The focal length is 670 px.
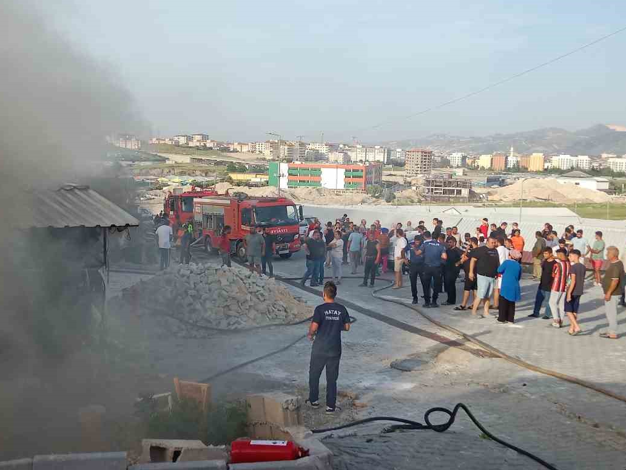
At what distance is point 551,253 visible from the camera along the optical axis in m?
12.9

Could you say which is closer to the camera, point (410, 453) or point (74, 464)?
point (74, 464)

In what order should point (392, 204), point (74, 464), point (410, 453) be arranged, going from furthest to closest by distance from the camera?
point (392, 204) → point (410, 453) → point (74, 464)

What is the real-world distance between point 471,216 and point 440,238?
1049 centimetres

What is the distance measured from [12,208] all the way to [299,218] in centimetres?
1655

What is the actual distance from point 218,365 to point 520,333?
18.9 ft

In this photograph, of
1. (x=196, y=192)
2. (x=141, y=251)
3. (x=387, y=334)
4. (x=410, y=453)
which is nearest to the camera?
(x=410, y=453)

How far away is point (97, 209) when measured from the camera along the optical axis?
29.8 feet

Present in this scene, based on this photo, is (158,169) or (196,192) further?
(158,169)

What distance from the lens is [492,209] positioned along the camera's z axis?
31670mm

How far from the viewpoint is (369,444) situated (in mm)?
6249

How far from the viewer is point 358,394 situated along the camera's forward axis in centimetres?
845

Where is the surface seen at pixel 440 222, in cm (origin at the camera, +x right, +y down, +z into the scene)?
(359, -35, 1902)

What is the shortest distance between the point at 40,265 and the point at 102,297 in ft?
4.97

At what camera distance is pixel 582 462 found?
20.7 feet

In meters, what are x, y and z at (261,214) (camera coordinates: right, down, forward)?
(-1.76, -0.69, 22.88)

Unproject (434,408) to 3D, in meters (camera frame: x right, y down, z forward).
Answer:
(1.26, 1.81, 6.99)

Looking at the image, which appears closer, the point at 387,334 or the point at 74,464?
the point at 74,464

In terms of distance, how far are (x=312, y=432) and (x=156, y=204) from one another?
32279 millimetres

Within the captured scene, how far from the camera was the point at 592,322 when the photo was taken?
1353 cm

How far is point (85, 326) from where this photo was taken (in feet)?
30.6

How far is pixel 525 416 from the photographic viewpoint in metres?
7.66

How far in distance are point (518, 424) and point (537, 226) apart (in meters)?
16.5
